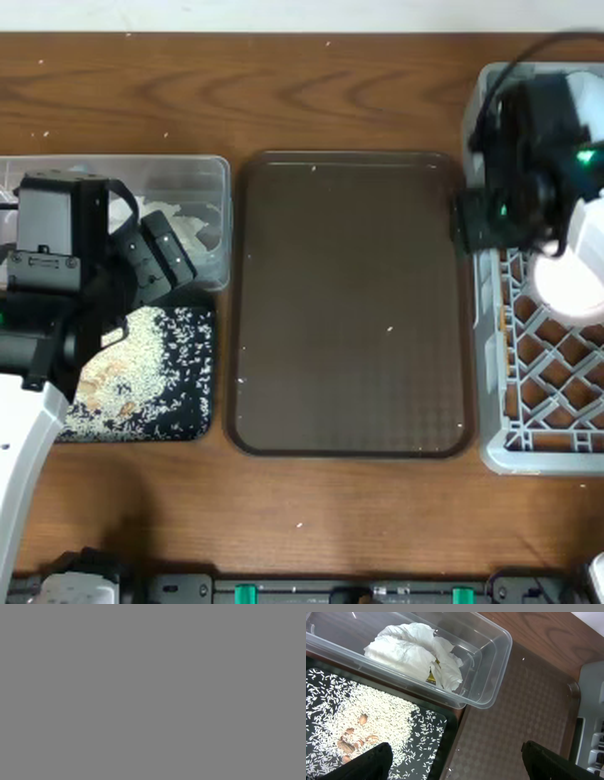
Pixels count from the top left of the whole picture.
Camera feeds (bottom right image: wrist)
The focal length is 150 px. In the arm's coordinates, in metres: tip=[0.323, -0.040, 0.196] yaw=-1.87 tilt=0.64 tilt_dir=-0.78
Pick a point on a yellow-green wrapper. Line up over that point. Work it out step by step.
Yellow-green wrapper: pixel (430, 678)
Going straight down, the gripper lands at: (420, 724)
Offset right in the picture ~ 0.009 m
Offset up in the picture ~ 0.078 m
Picture right, in the arm's axes = (cos(yaw), sin(yaw)) = (cos(-1.87), sin(-1.87)) = (-0.295, -0.956)
Picture up, in the arm's axes = (-sin(yaw), cos(yaw)) = (0.956, -0.295)
Move = offset right * picture right + offset up * picture up = 0.009 * (-0.295, -0.956) + 0.078 * (0.956, -0.295) = (0.072, -0.032) m
Goal = tip + move = (0.323, -0.040) + (0.072, -0.032) = (0.395, -0.072) m
Length of the move = sqrt(0.072**2 + (-0.032)**2) = 0.079 m
Lined up to begin with (within 0.02 m)? 0.079 >= 0.02, so no
